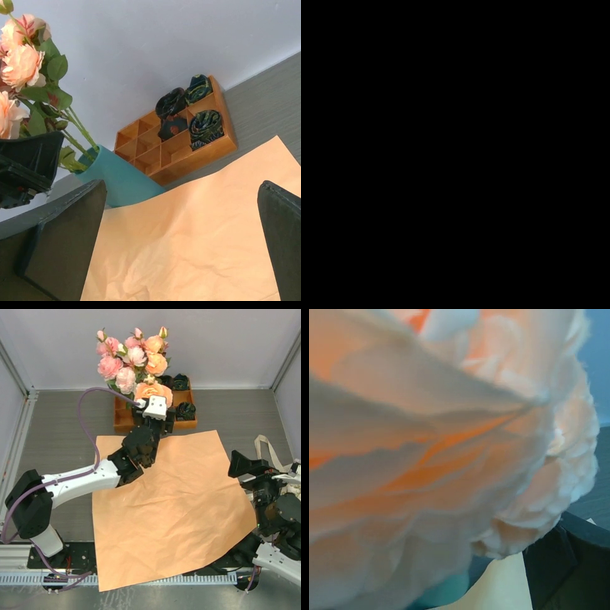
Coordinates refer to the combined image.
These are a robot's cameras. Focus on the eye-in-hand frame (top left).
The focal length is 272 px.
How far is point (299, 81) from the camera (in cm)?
60.0
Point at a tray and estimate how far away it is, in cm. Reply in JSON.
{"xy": [192, 160], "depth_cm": 60.0}
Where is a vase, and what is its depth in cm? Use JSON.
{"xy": [117, 178], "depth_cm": 47.1}
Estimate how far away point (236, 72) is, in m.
0.73
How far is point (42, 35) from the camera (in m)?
0.41
